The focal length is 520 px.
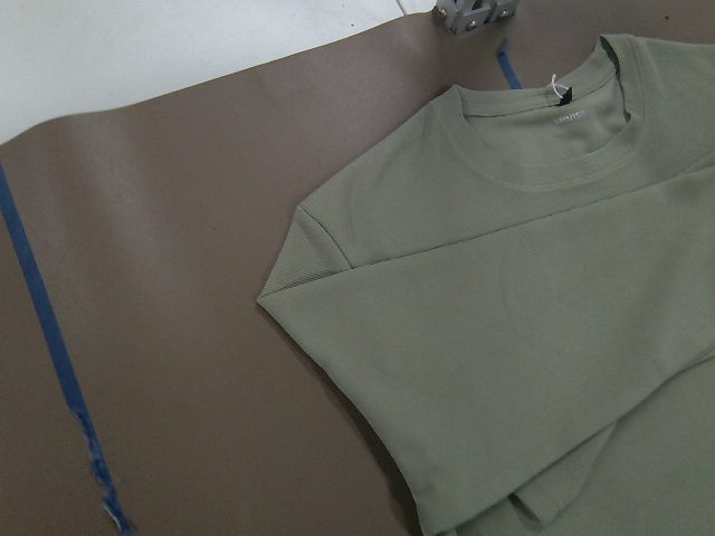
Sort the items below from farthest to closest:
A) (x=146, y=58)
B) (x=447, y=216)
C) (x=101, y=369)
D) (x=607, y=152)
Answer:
(x=146, y=58), (x=607, y=152), (x=447, y=216), (x=101, y=369)

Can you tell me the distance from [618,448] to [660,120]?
28.4 cm

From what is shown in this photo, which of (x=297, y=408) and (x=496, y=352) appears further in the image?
(x=496, y=352)

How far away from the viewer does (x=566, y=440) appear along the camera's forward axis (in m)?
0.361

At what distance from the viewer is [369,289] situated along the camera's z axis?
0.376m

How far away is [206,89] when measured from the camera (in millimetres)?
402

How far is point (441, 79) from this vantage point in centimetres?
43.5

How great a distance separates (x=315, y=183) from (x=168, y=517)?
0.246 metres

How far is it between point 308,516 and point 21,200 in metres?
0.289

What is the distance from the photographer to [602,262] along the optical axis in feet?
1.332

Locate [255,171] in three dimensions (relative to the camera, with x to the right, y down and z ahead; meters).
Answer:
(-0.077, -0.075, 0.389)

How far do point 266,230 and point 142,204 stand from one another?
8.9 cm

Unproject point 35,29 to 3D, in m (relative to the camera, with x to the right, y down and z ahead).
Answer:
(-0.319, -0.238, 0.509)

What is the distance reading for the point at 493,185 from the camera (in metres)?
0.414

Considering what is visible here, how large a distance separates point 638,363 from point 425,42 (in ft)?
1.009

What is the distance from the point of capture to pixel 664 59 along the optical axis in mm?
471

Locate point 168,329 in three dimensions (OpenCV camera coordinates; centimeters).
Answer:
(-12.8, 4.0, 34.9)

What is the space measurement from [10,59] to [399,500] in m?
0.530

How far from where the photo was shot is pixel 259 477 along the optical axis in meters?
0.333

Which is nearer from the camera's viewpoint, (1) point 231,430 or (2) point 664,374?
(1) point 231,430

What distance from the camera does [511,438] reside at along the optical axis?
357mm

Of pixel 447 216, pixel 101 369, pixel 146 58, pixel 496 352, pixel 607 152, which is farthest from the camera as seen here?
pixel 146 58

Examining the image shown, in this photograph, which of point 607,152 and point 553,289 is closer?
point 553,289
